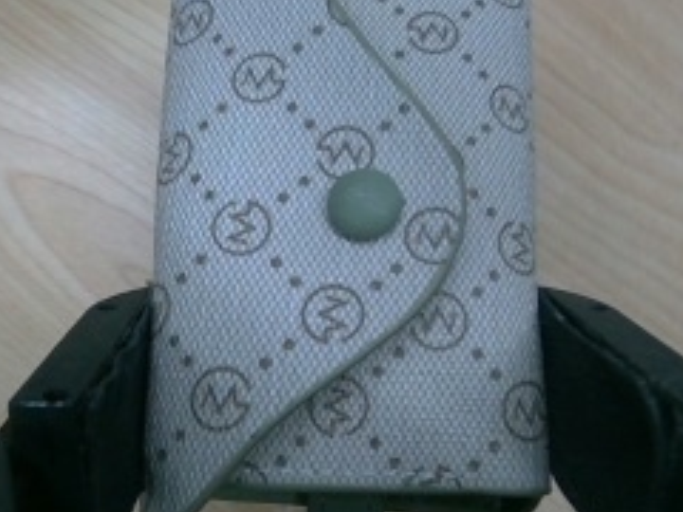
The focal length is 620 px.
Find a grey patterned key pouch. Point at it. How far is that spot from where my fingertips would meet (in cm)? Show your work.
Where the fingertips would meet: pixel (340, 337), depth: about 11.2 cm
Grey patterned key pouch: pixel (348, 396), depth: about 8.0 cm
Ahead = object depth - fingertip depth = 8.0 - 11.2 = -3.2 cm
Right of the fingertips: about -0.2 cm
Down from the fingertips: about 0.5 cm
Distance = sqrt(ahead^2 + right^2 + down^2) = sqrt((-3.2)^2 + (-0.2)^2 + 0.5^2) = 3.2 cm
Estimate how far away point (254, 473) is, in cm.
7.8
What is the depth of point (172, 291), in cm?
8.4
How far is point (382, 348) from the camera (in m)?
0.08
